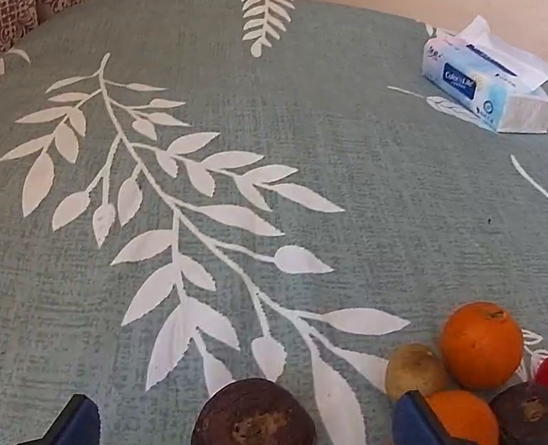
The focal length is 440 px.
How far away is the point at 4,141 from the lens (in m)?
0.247

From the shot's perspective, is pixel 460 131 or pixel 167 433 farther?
pixel 460 131

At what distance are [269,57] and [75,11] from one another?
0.266 meters

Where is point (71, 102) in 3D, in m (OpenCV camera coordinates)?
(-0.147, -0.093, 0.292)

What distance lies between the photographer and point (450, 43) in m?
0.414

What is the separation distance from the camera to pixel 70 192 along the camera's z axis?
0.226 meters

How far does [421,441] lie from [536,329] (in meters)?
0.157

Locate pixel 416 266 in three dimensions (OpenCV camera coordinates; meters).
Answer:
(0.076, 0.022, 0.224)

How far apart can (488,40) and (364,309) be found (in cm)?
37.6

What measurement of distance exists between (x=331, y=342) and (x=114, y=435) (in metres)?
0.097

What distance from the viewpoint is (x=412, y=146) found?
0.316m

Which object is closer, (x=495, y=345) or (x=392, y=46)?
(x=495, y=345)

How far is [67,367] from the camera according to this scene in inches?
5.95

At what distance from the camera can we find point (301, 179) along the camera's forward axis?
0.265 m

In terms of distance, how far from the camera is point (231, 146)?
0.926ft

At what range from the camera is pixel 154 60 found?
1.222 ft

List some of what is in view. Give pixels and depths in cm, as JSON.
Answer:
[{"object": "teal leaf-print tablecloth", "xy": [180, 131], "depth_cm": 28.7}, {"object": "small yellowish fruit", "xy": [416, 370], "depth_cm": 15.4}, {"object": "tissue box", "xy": [489, 92], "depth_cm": 36.2}, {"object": "dark brown fruit", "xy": [254, 435], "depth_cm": 12.8}]

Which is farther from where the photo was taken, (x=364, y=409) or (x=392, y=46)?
(x=392, y=46)
